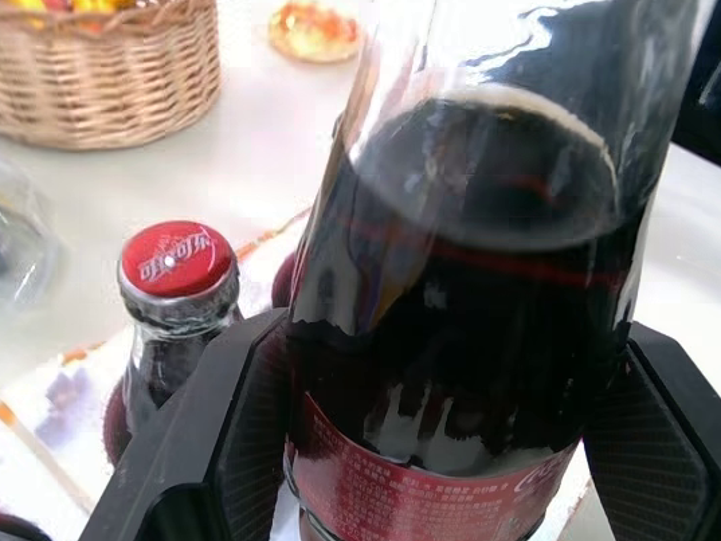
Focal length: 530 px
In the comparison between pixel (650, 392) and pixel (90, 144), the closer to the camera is pixel (650, 392).
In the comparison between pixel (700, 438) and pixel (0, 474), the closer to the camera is pixel (700, 438).
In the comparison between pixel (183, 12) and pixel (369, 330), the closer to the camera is pixel (369, 330).
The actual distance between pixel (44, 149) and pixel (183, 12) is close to 0.15 meters.
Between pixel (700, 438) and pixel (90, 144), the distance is 0.43 meters.
